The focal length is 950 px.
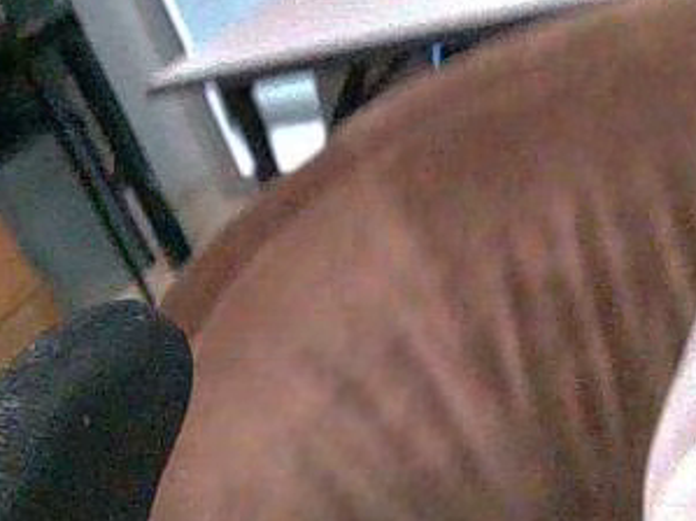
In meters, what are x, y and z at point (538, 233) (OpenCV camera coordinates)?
(0.126, -0.017, 0.618)

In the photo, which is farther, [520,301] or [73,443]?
[520,301]

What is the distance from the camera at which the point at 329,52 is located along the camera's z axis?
880 mm

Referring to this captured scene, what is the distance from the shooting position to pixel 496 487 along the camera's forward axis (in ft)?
2.113

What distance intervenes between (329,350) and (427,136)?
164 mm

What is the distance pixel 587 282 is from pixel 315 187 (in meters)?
0.200

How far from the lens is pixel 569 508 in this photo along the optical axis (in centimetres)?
64.7

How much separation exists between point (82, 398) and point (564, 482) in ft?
1.981

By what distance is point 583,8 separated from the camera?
735 millimetres

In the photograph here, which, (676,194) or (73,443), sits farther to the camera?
(676,194)

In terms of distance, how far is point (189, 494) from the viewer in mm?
576

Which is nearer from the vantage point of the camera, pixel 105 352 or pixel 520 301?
pixel 105 352

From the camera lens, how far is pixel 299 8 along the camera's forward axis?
1.070 metres

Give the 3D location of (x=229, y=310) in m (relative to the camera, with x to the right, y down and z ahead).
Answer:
(-0.077, 0.033, 0.626)

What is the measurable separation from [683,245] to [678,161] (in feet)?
0.173

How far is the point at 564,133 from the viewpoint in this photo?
0.620 metres

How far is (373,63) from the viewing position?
3.218ft

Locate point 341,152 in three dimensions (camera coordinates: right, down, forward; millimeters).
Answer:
(-4, -77, 687)

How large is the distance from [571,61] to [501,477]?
288 millimetres

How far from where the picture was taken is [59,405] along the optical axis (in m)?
0.075

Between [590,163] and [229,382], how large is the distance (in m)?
0.271
